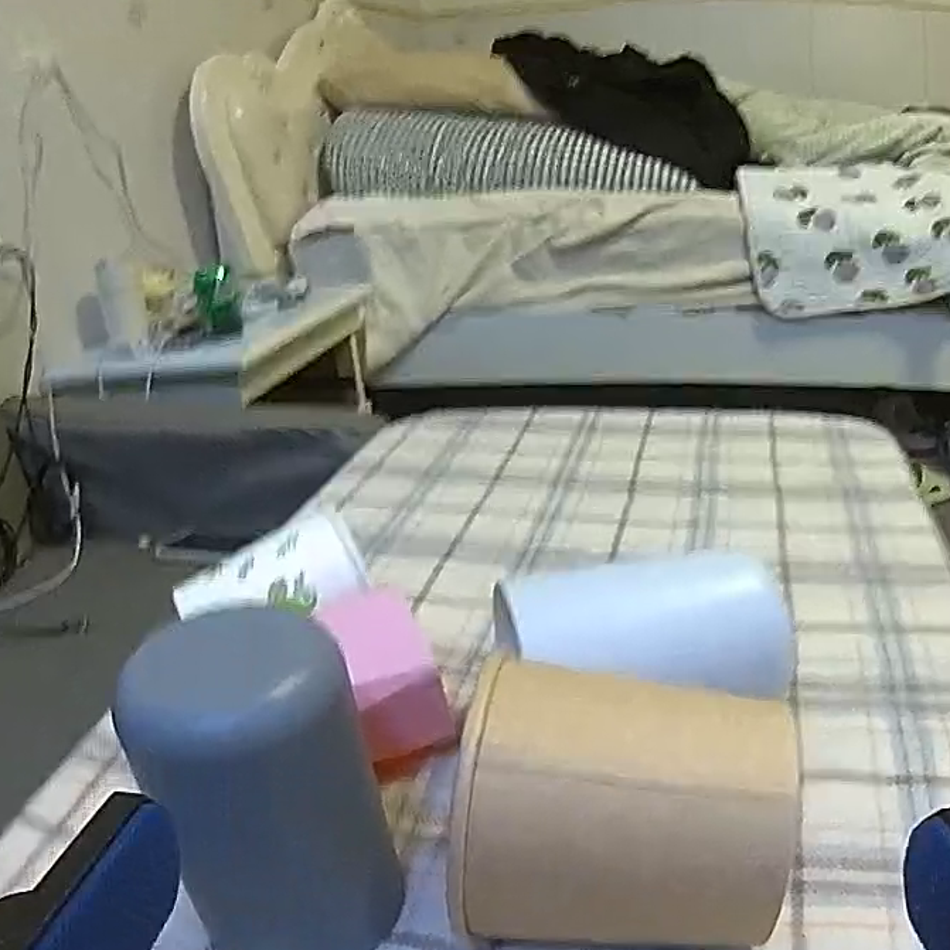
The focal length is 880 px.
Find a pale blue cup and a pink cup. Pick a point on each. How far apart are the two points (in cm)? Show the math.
Pale blue cup: pixel (647, 622), depth: about 30.2 cm
Pink cup: pixel (392, 678), depth: about 30.0 cm
Difference across the image: about 9.1 cm
Depth difference = 30.2 - 30.0 = 0.2 cm
Total distance = sqrt(difference across the image^2 + depth difference^2) = sqrt(9.1^2 + 0.2^2) = 9.1 cm
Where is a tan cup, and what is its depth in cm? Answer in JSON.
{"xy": [626, 820], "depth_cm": 21.0}
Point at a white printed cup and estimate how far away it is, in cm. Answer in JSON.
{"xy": [279, 579], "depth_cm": 36.0}
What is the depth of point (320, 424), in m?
0.934
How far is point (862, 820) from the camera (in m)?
0.285
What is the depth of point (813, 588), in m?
0.428
